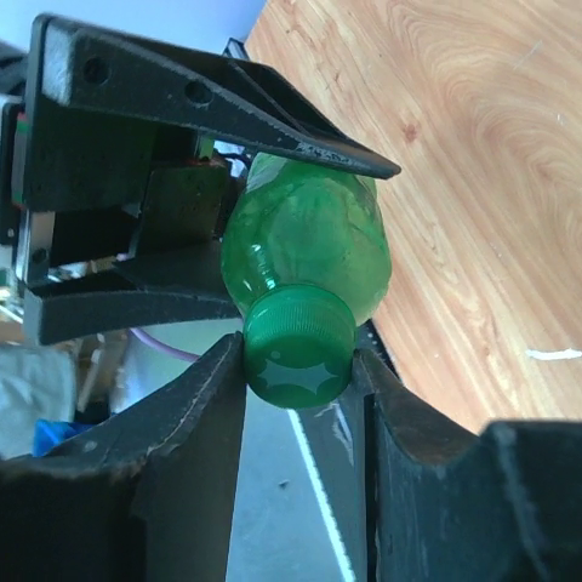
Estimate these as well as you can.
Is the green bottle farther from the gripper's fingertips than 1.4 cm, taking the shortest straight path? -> yes
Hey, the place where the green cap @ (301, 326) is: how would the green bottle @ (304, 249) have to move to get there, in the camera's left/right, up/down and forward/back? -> 0.0 cm to the left / 2.1 cm down / 2.9 cm back
